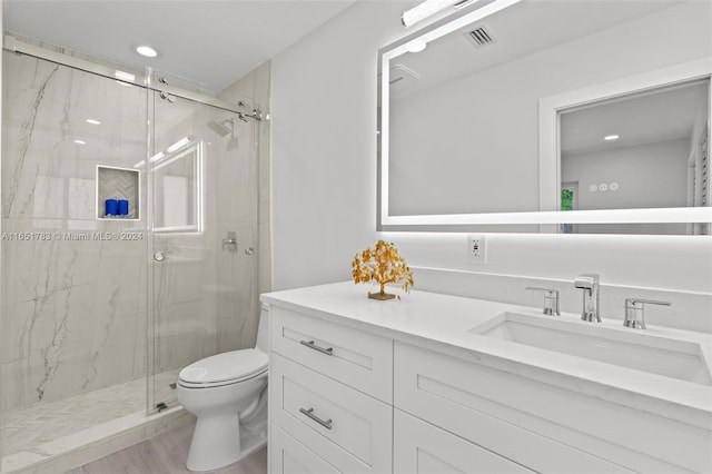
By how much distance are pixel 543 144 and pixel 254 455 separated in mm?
1966

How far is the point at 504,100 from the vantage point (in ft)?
4.32

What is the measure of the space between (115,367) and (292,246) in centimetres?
156

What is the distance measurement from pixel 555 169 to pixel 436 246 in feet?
1.75

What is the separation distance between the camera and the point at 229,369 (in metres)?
1.77

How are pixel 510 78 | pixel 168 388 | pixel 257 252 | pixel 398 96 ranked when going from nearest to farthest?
pixel 510 78 → pixel 398 96 → pixel 168 388 → pixel 257 252

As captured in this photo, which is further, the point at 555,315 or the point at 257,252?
the point at 257,252

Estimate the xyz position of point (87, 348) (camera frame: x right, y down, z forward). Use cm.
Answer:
(-181, 75, 234)

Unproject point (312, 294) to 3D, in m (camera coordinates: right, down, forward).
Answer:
(-0.18, 0.23, 1.40)

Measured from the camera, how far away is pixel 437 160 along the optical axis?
151 cm

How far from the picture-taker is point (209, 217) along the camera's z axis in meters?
2.23

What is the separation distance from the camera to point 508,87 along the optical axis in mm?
1309

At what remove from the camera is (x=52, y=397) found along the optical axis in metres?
2.22

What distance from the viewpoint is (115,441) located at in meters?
1.81

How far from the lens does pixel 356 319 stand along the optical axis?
102cm

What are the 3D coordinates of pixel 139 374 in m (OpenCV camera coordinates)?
(-1.59, 1.01, 2.55)

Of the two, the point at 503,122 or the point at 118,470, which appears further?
the point at 118,470

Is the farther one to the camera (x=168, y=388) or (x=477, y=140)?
(x=168, y=388)

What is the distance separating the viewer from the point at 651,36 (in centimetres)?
102

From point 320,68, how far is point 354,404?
1.81 m

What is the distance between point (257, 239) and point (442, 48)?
1.67 meters

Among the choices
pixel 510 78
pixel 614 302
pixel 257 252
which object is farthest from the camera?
pixel 257 252

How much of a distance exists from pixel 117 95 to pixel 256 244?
143 cm
